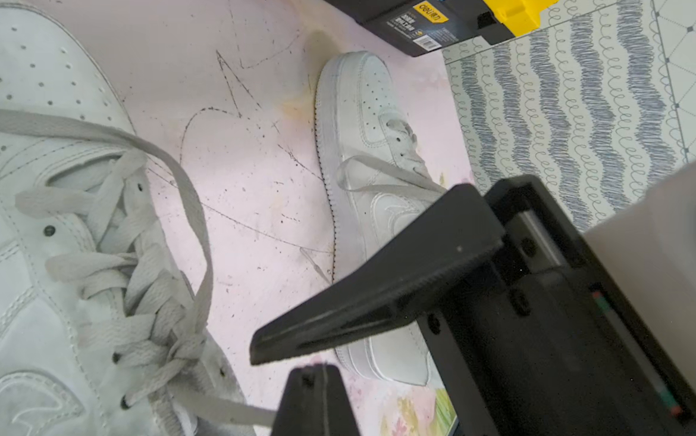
The range from the camera to the spot at pixel (578, 43) is 60.0 cm.
The spot at pixel (363, 153) is at a depth of 34.4 cm.
In the comparison between the spot at pixel (187, 56) and the spot at pixel (343, 198), the closer to the camera is the spot at pixel (187, 56).
The segment joining the spot at pixel (578, 43) and the spot at pixel (187, 56) has a length of 58.1 cm.
Looking through the camera, the spot at pixel (38, 416) is about 13.8 cm away.
In this image, the depth of the spot at pixel (199, 343) is roughly 15.1 cm.
